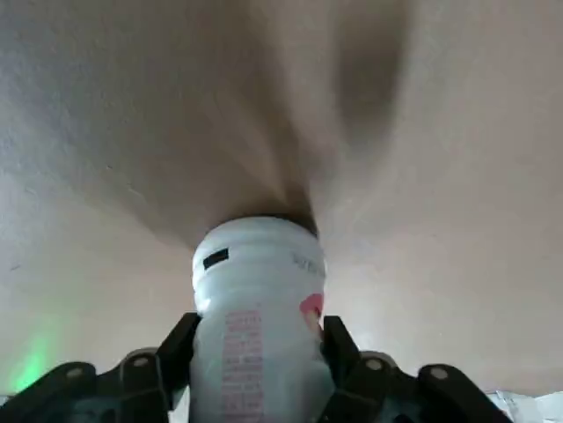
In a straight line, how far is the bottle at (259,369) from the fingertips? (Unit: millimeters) about 51 millimeters
